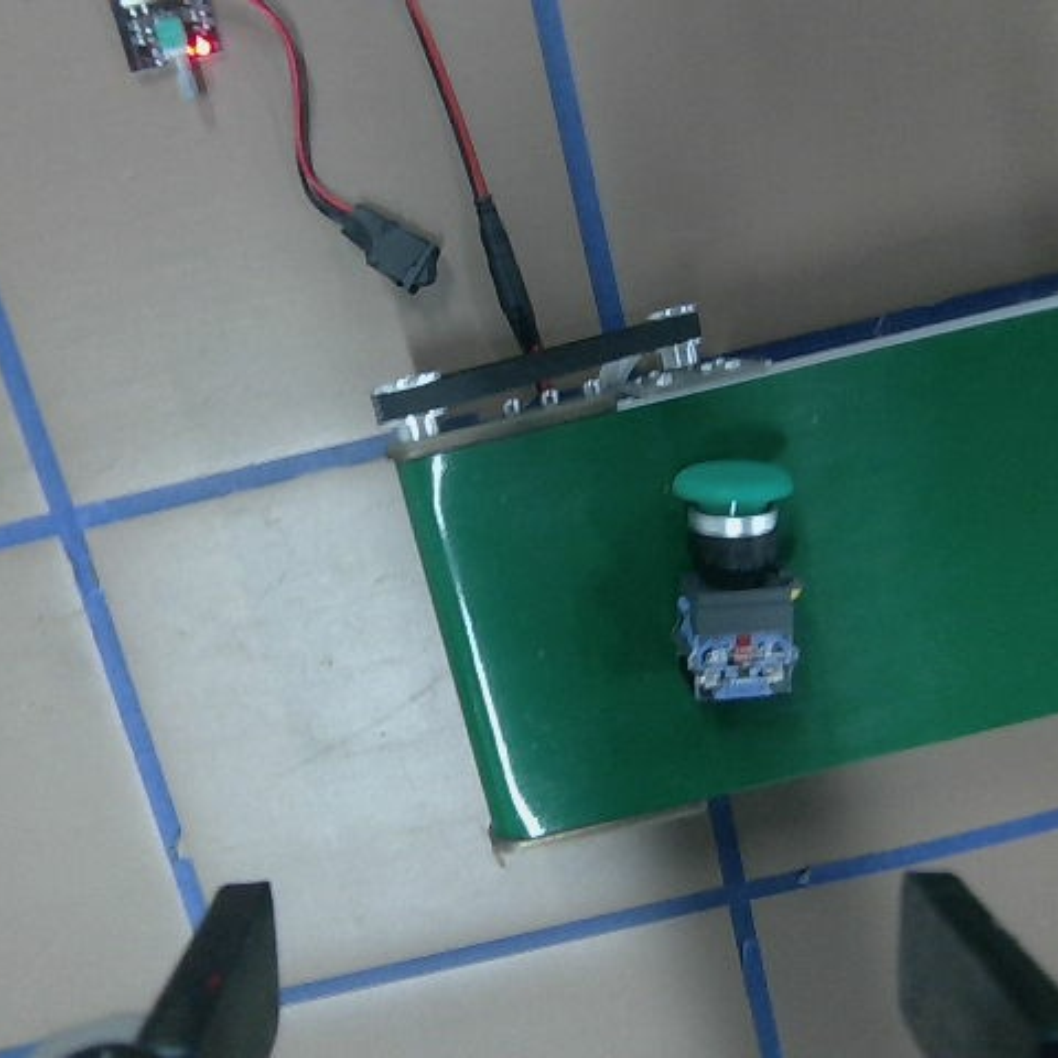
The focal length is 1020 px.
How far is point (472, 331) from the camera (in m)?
0.411
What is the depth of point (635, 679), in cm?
36.9
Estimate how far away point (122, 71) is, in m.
0.387
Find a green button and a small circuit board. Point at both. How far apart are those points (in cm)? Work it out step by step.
Green button: at (721, 486), depth ≈ 34.4 cm
Small circuit board: at (148, 42), depth ≈ 38.0 cm
Offset across the image ≈ 26.4 cm
Depth offset = 38.0 - 34.4 = 3.6 cm
Distance = √(offset across the image² + depth offset²) = √(26.4² + 3.6²) = 26.6 cm
